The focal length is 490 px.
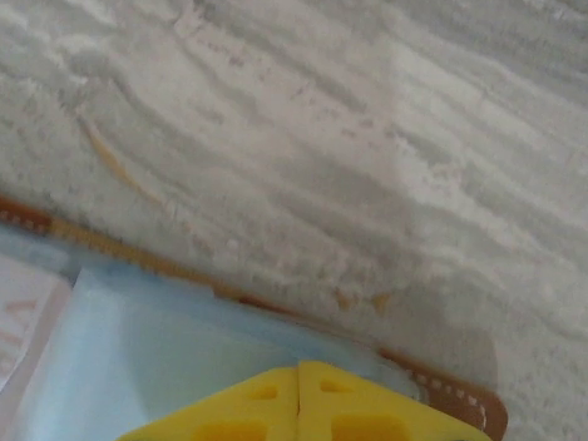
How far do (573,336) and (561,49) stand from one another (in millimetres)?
57

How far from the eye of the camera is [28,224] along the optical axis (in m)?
0.10

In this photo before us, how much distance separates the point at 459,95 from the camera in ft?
0.32

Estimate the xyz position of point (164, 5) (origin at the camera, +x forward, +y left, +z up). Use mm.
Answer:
(103, 28, 46)

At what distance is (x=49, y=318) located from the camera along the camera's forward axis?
0.309ft

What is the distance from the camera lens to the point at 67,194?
0.350 ft

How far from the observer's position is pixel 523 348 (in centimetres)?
9.9

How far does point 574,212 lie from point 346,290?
4.8 cm

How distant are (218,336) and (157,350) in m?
0.01

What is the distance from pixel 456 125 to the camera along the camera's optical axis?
98 mm

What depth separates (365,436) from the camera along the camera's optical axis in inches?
2.88

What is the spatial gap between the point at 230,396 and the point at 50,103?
0.244ft

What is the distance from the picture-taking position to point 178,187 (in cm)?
10.4

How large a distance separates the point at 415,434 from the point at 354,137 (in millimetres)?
57

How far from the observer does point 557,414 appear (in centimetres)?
9.9

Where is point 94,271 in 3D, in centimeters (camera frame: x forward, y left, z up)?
(9.6, 3.9, -1.0)

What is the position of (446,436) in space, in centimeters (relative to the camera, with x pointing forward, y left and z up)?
(6.6, -2.0, -2.9)

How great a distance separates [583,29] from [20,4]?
0.12 meters
